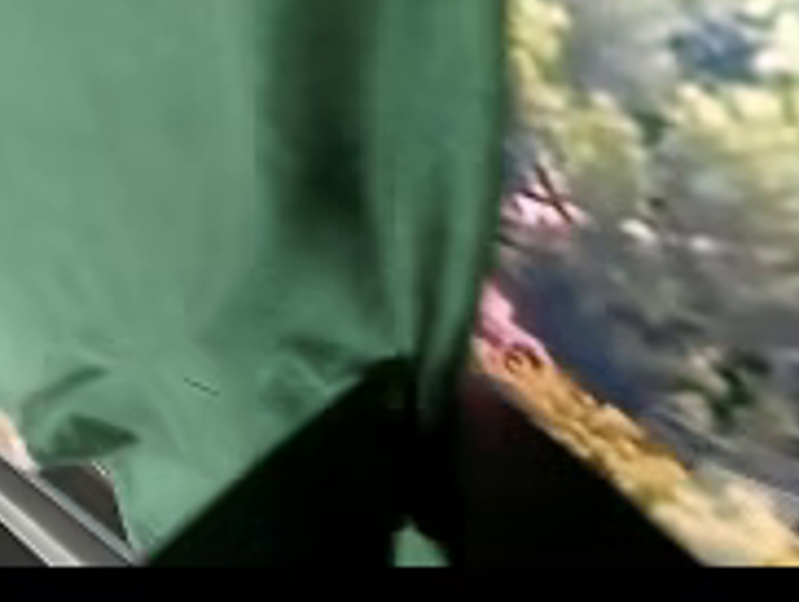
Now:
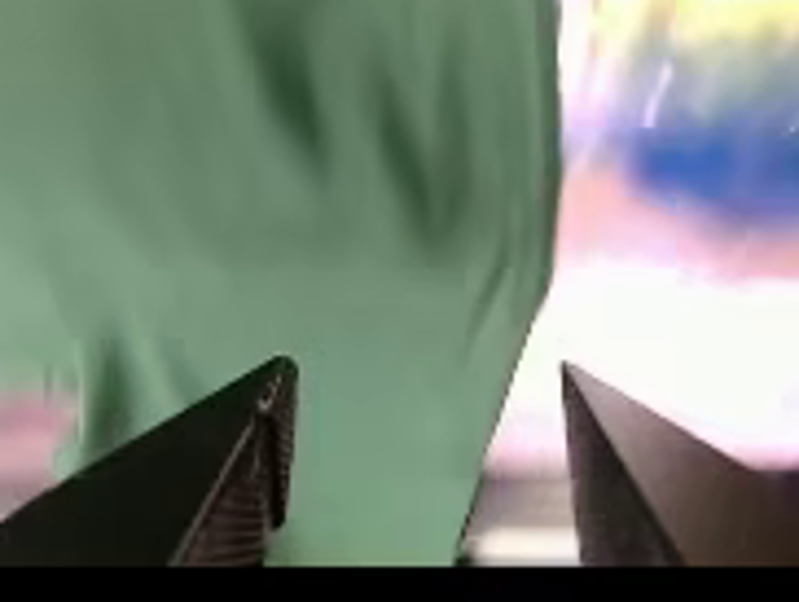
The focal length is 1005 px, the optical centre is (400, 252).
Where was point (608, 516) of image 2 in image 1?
on the gripper
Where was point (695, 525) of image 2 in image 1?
on the gripper
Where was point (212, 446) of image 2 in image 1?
on the gripper
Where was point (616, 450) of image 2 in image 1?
on the gripper
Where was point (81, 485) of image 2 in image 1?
on the gripper
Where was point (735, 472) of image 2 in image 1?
on the gripper
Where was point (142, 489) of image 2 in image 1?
on the gripper
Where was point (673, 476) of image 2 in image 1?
on the gripper
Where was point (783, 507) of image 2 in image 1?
on the gripper
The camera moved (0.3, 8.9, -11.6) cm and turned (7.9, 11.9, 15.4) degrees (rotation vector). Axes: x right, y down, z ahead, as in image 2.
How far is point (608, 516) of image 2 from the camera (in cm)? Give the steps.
In image 1: it moves with the camera, so can't triangulate
Depth ≈ 17.6 cm
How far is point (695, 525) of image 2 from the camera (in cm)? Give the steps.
In image 1: it moves with the camera, so can't triangulate
Depth ≈ 13.6 cm
